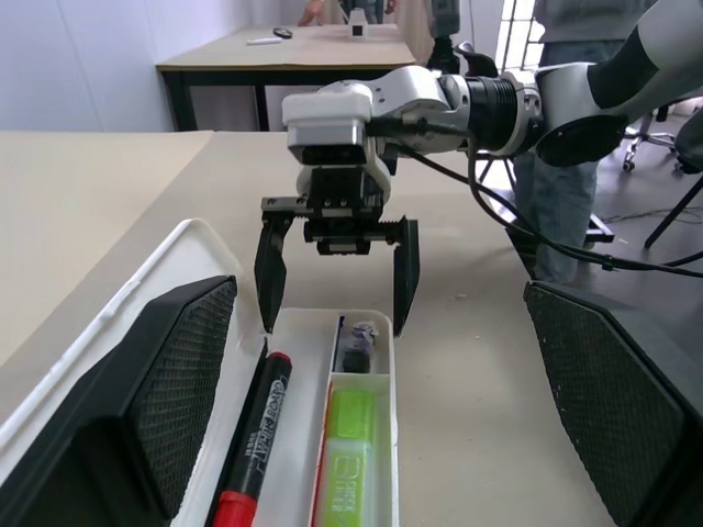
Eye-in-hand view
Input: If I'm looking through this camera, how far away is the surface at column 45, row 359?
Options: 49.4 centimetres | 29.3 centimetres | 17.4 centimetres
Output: 29.3 centimetres
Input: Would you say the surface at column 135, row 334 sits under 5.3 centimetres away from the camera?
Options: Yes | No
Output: No
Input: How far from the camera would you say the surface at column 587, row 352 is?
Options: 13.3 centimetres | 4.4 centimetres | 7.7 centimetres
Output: 7.7 centimetres
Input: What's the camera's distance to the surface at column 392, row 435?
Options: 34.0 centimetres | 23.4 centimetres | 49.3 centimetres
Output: 23.4 centimetres
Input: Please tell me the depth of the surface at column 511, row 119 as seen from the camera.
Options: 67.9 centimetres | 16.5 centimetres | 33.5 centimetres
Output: 33.5 centimetres
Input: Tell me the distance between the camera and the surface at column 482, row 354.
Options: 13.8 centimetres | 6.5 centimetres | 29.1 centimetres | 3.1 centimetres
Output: 29.1 centimetres
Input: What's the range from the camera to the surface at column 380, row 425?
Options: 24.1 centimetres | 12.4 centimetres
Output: 24.1 centimetres
